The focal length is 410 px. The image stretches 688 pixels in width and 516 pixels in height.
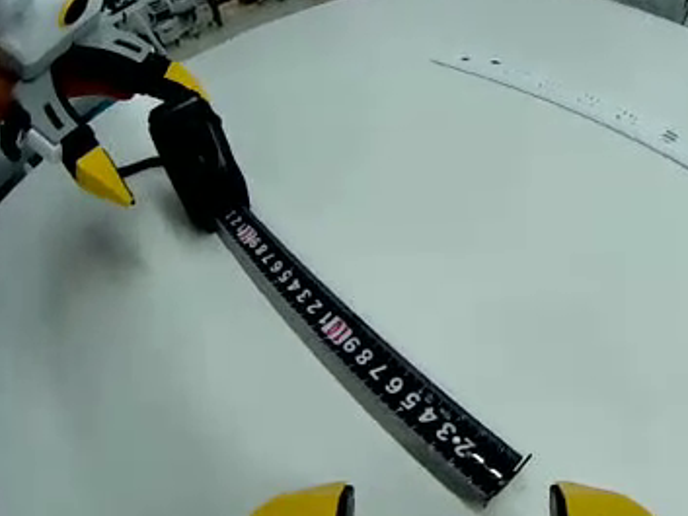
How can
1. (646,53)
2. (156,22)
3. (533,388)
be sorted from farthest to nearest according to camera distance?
(156,22) > (646,53) > (533,388)

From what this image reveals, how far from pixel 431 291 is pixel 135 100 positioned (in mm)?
596

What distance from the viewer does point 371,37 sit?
1.678 feet

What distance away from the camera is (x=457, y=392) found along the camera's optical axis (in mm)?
172

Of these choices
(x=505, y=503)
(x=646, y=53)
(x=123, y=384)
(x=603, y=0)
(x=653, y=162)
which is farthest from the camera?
(x=603, y=0)

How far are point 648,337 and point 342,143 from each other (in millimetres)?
260

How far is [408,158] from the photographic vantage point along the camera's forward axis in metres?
0.29

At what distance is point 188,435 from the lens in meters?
0.19

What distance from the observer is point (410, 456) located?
0.16 metres

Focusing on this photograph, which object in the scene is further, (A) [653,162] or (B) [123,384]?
(A) [653,162]

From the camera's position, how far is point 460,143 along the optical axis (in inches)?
11.75

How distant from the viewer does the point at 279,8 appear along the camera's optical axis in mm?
3888

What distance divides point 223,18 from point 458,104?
4988mm

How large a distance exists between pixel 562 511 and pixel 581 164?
257 millimetres

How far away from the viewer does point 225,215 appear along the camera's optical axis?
0.28 meters

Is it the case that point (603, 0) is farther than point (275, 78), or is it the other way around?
point (603, 0)

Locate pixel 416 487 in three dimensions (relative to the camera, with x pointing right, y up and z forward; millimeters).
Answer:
(25, -94, 148)

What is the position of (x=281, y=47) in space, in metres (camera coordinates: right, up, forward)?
(-0.109, 0.308, 0.554)

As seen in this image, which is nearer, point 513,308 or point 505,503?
point 505,503

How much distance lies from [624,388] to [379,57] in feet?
1.42

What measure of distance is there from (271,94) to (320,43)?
163 mm

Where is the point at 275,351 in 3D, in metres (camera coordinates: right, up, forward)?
(-0.036, -0.047, 0.208)

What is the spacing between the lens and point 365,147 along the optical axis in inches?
12.45
